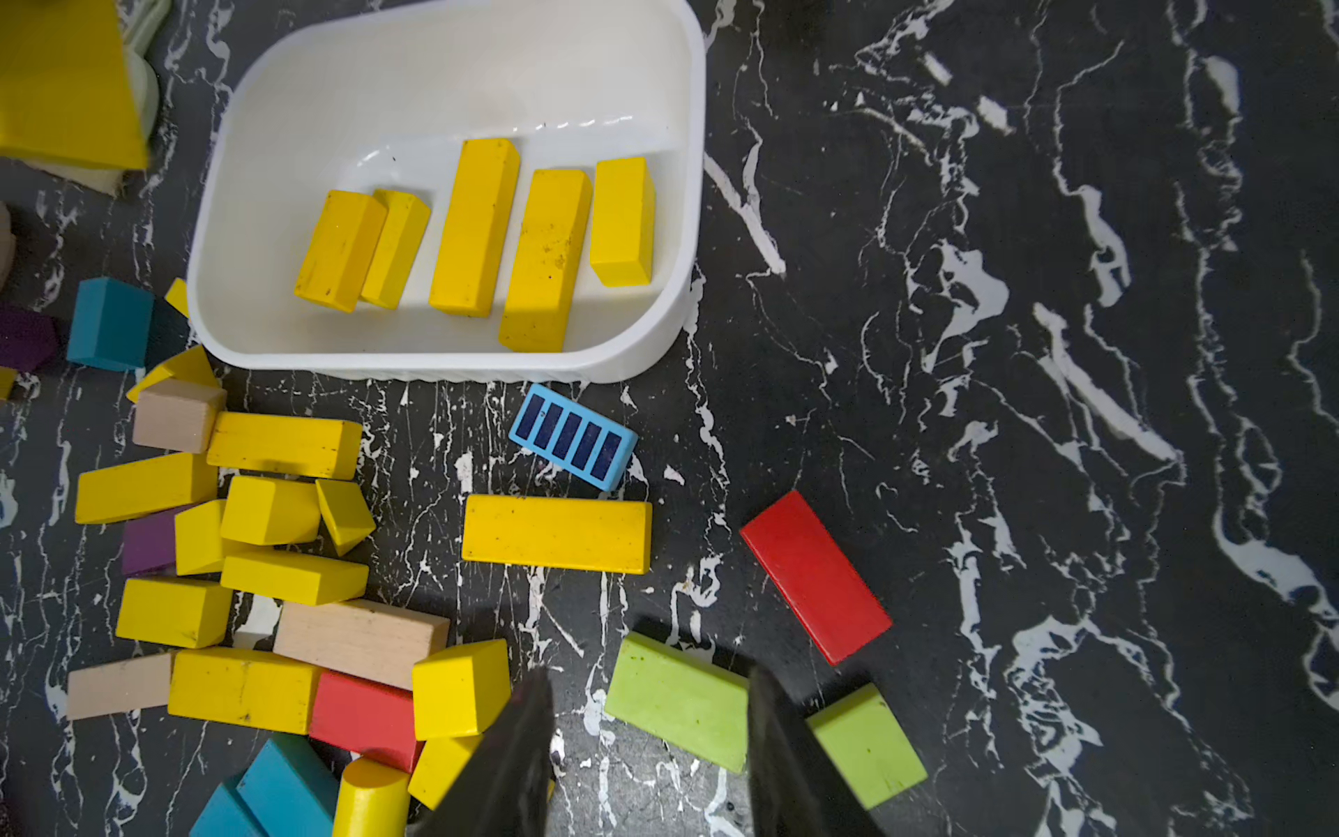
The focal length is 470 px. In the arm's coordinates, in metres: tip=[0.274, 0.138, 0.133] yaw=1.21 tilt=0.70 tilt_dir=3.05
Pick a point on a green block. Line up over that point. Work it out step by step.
Green block: pixel (681, 699)
Spot straight below the gripper: (712, 602)
Error right in the picture ≈ -0.013 m
Error up in the picture ≈ -0.034 m
Picture right, in the arm's axes = (cos(yaw), sin(yaw)) = (cos(1.21), sin(1.21)) = (0.353, 0.936)
Picture up, in the arm's axes = (-sin(yaw), cos(yaw)) = (-0.936, 0.353)
Move = error right · picture right + error up · picture up = -0.013 · (0.353, 0.936) + (-0.034) · (-0.936, 0.353) = (0.027, -0.024) m
Goal = tip + move = (0.274, 0.138) + (0.027, -0.024) = (0.301, 0.114) m
Length of the move = √(0.027² + (-0.024)²) = 0.036 m
Lined up before moving (within 0.02 m)? 0.036 ≥ 0.02, so no
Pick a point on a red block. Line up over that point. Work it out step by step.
Red block: pixel (844, 617)
Spot straight below the gripper: (712, 602)
Error right in the picture ≈ 0.053 m
Error up in the picture ≈ -0.001 m
Picture right, in the arm's axes = (cos(yaw), sin(yaw)) = (cos(1.21), sin(1.21)) = (0.353, 0.936)
Picture up, in the arm's axes = (-sin(yaw), cos(yaw)) = (-0.936, 0.353)
Move = error right · picture right + error up · picture up = 0.053 · (0.353, 0.936) + (-0.001) · (-0.936, 0.353) = (0.020, 0.049) m
Goal = tip + move = (0.274, 0.138) + (0.020, 0.049) = (0.294, 0.187) m
Length of the move = √(0.020² + 0.049²) = 0.053 m
Lined up before moving (within 0.02 m)? 0.053 ≥ 0.02, so no
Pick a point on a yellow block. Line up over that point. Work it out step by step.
Yellow block: pixel (490, 161)
Spot straight below the gripper: (712, 602)
Error right in the picture ≈ -0.112 m
Error up in the picture ≈ 0.212 m
Picture right, in the arm's axes = (cos(yaw), sin(yaw)) = (cos(1.21), sin(1.21)) = (0.353, 0.936)
Picture up, in the arm's axes = (-sin(yaw), cos(yaw)) = (-0.936, 0.353)
Move = error right · picture right + error up · picture up = -0.112 · (0.353, 0.936) + 0.212 · (-0.936, 0.353) = (-0.238, -0.030) m
Goal = tip + move = (0.274, 0.138) + (-0.238, -0.030) = (0.036, 0.108) m
Length of the move = √((-0.238)² + (-0.030)²) = 0.240 m
Lined up before moving (within 0.02 m)? 0.240 ≥ 0.02, so no
